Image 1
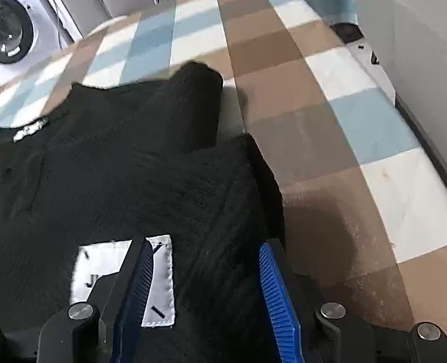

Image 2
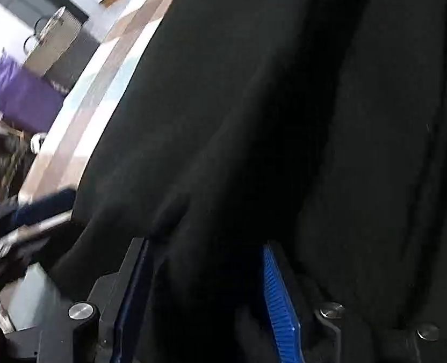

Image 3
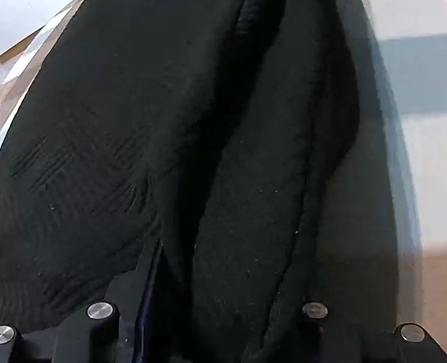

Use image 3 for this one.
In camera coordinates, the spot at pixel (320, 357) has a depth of 0.063 m.
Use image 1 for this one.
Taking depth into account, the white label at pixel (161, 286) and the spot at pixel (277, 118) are 0.156 m apart.
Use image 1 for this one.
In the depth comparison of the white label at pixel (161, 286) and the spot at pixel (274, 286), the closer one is the spot at pixel (274, 286).
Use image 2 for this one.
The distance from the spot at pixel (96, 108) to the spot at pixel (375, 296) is 0.338 m.
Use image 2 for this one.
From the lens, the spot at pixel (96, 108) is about 0.347 m away.
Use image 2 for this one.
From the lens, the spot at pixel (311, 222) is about 0.123 m away.
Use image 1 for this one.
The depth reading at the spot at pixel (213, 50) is 0.350 m.
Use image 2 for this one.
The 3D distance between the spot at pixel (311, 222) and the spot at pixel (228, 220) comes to 0.032 m.
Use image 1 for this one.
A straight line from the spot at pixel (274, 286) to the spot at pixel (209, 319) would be 0.038 m long.
